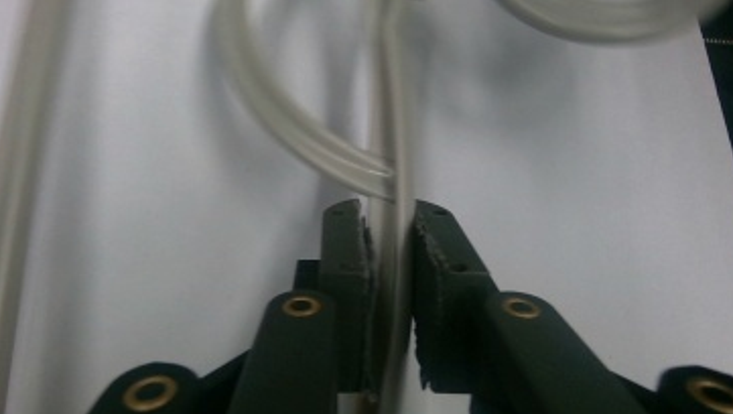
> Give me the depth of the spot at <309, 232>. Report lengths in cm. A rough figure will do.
12 centimetres.
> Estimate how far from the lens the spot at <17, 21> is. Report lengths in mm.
137 millimetres.
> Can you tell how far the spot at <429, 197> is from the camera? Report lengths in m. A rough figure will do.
0.13 metres.
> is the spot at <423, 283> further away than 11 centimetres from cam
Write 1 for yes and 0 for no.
0
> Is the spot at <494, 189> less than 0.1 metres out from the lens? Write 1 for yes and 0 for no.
0
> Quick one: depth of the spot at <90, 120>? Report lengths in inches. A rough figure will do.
5 inches.
